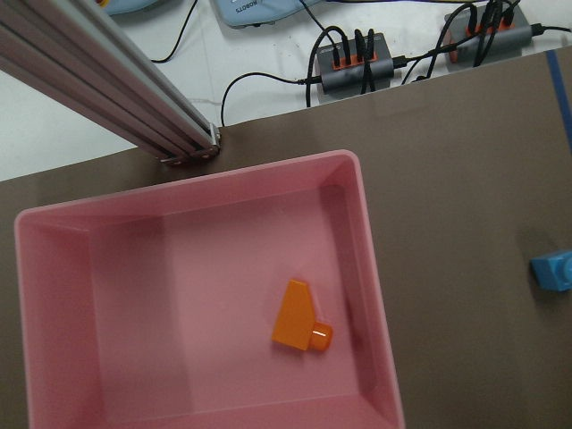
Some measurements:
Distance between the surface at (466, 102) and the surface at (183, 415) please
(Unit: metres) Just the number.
0.454
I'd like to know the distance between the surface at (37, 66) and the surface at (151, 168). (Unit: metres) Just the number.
0.240
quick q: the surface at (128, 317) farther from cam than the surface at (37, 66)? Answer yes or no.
yes
